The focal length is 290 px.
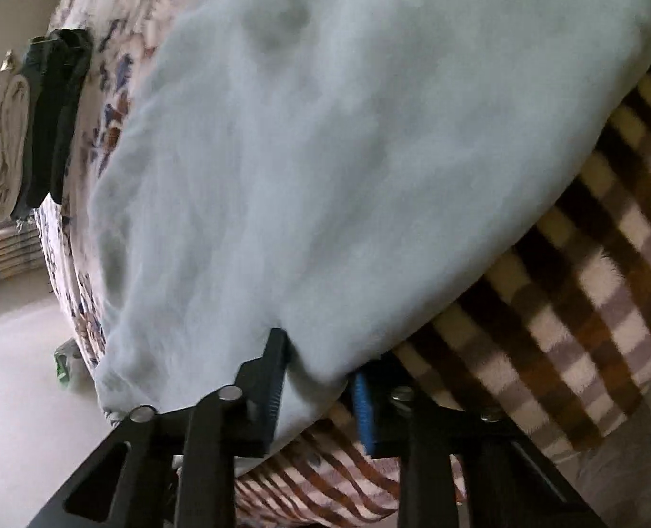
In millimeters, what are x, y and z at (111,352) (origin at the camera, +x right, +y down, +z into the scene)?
(-217, 92, 231)

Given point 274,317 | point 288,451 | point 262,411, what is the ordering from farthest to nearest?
point 288,451 → point 274,317 → point 262,411

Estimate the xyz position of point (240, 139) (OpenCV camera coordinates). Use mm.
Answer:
(-37, -55, 118)

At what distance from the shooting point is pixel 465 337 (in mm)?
98

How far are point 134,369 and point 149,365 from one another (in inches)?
1.08

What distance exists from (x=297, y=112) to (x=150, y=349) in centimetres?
20.5

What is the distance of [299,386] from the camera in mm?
110

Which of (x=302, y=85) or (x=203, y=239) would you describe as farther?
(x=203, y=239)

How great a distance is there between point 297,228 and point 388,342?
5.1 centimetres

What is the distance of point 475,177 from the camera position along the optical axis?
2.83 inches

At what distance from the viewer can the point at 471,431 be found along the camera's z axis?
0.063 m

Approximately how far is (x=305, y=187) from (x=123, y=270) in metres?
0.208

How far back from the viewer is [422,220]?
0.272 feet

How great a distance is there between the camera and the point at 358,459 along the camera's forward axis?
0.137 m

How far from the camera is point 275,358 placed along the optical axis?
3.85 inches

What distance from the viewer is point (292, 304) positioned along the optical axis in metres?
0.112

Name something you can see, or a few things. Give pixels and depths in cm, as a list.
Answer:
- pants (342,128): 8.8 cm

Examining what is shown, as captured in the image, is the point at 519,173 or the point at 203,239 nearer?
the point at 519,173
